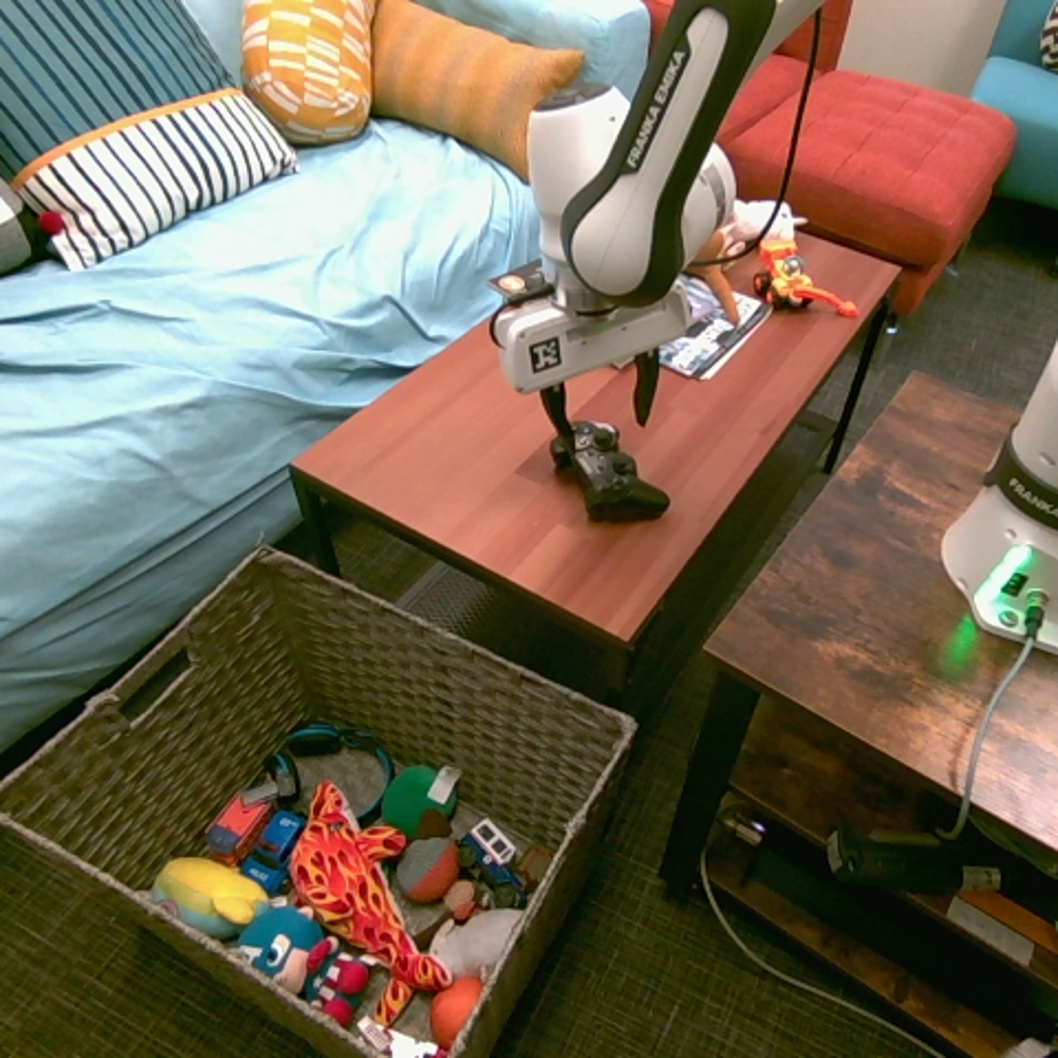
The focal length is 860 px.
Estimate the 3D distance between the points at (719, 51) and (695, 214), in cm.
12.9
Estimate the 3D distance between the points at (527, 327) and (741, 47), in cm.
32.1
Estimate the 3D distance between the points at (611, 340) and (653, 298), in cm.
18.4
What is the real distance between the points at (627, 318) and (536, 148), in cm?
18.8
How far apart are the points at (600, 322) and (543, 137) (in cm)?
18.3
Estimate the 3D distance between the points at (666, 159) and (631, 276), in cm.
8.6
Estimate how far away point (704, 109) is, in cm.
56.8
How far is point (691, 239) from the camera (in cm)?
65.7
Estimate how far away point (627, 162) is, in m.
0.604
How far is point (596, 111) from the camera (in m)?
0.686
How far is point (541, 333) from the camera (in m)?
0.804
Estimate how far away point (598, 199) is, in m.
0.626
